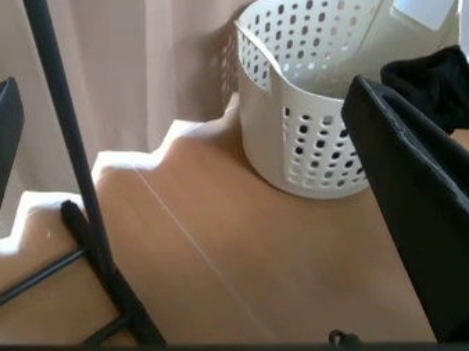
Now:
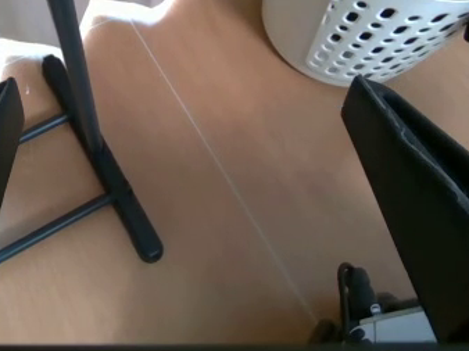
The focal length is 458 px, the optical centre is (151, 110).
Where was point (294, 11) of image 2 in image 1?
[263, 137]
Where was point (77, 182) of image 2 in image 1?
[94, 312]
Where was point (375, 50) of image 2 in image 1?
[334, 156]
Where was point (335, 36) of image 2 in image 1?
[298, 149]
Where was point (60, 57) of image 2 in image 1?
[76, 200]
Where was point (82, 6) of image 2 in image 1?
[91, 154]
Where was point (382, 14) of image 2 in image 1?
[323, 122]
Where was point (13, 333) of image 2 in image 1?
out of view
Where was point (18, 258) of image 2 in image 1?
out of view
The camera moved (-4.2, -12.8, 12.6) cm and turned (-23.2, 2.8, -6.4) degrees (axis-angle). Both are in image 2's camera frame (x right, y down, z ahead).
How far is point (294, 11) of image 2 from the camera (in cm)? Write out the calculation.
Match in image 1: (263, 137)
Lens distortion: small
With the camera's turn undone = (263, 137) rotated by (23.2, -2.8, 6.4) degrees = (252, -42)
Parallax in y = -42 − 11 = -53 px
Pixels from centre = -42 − 110 = -152 px
Depth = (focal length × move down − pixels from centre × move ahead) / parallax = (458 × (-12.8) − (-152) × 12.6) / (-53) = (-5862.4 − (-1915.2)) / (-53) = -3947.2 / (-53) = 74.5 cm
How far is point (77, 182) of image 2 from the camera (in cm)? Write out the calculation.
Match in image 1: (94, 312)
Lens distortion: small
With the camera's turn undone = (94, 312) rotated by (23.2, -2.8, 6.4) degrees = (66, 108)
Parallax in y = 108 − 182 = -74 px
Pixels from centre = 108 − 110 = -2 px
Depth = (focal length × move down − pixels from centre × move ahead) / parallax = (458 × (-12.8) − (-2) × 12.6) / (-74) = (-5862.4 − (-25.2)) / (-74) = -5837.2 / (-74) = 78.9 cm
